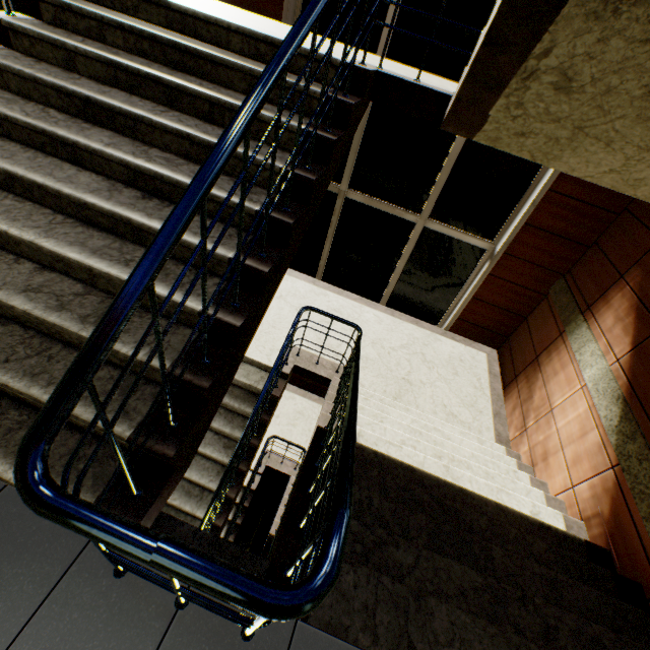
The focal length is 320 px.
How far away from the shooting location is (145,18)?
8.22 feet

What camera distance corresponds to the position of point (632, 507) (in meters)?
2.74

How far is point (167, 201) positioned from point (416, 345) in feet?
15.2

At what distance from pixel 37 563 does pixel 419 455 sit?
282 centimetres

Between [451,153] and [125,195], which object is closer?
[125,195]

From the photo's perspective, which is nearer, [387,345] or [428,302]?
[387,345]

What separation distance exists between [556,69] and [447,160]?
11.1 feet

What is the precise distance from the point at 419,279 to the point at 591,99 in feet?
14.3

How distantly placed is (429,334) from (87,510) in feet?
19.1

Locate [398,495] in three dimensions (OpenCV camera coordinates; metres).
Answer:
(0.57, 1.31, 2.50)

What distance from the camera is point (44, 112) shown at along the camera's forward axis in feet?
7.05

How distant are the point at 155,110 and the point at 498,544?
3921mm

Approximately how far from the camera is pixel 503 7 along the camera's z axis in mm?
1341

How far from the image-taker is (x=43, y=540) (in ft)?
4.73

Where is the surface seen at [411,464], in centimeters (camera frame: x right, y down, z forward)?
(83, 133, 310)

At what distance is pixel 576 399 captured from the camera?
3.79m

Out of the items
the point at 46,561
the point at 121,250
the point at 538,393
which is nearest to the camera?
the point at 46,561

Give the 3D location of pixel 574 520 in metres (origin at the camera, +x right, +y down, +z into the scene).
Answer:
(2.37, 1.86, 3.09)

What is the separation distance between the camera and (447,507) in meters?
2.53

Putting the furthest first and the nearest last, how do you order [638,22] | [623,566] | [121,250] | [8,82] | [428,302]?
[428,302] → [623,566] → [8,82] → [121,250] → [638,22]

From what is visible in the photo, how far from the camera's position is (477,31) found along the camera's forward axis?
2.26m

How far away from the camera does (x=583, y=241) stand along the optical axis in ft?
15.2

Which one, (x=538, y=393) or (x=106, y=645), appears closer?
(x=106, y=645)
